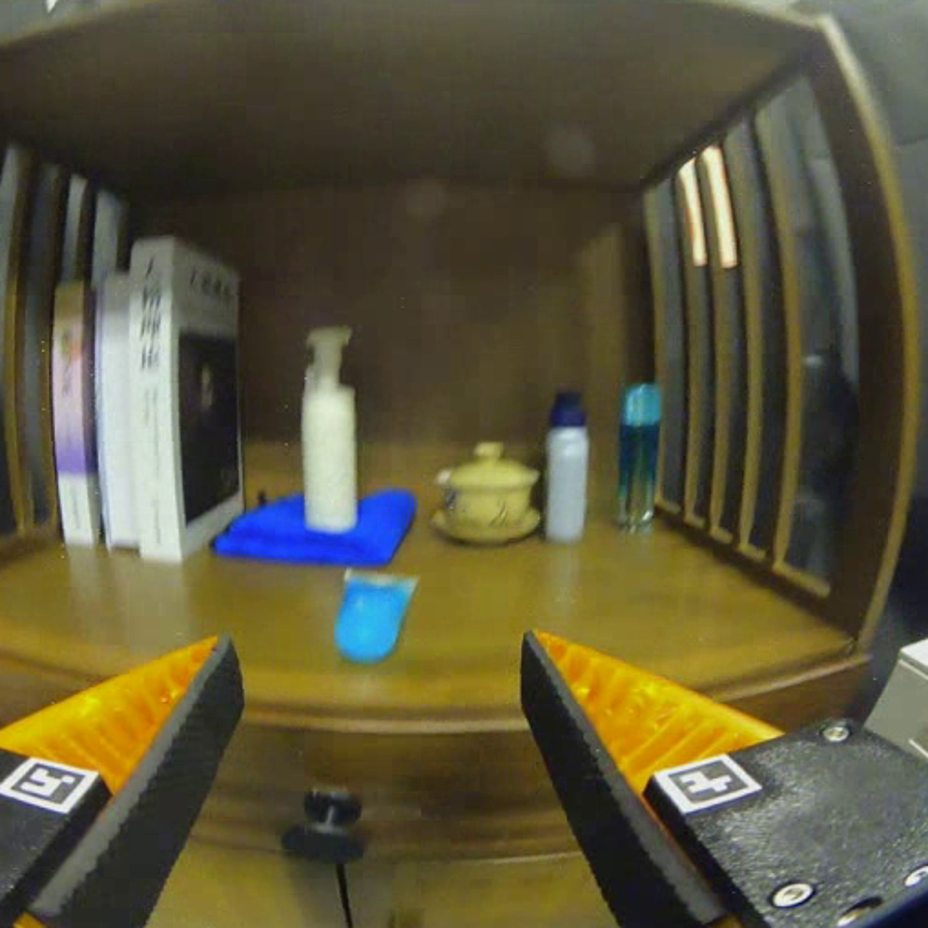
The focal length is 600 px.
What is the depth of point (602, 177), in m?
0.503
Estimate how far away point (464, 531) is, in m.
0.453
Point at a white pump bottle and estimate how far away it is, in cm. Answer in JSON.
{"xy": [329, 433], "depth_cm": 46.8}
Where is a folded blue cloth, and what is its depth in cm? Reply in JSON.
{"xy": [314, 529], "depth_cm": 43.4}
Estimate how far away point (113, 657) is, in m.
0.256
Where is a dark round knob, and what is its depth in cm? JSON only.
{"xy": [329, 812], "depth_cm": 20.5}
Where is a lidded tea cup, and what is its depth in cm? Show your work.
Position in the image: (489, 493)
Endpoints: (440, 494), (535, 494)
Size in pixels = 535 − 440 = 95 px
Actual size ≈ 7.5 cm
Depth = focal length × actual size / size in pixels = 600 × 7.5 / 95 = 47.4 cm
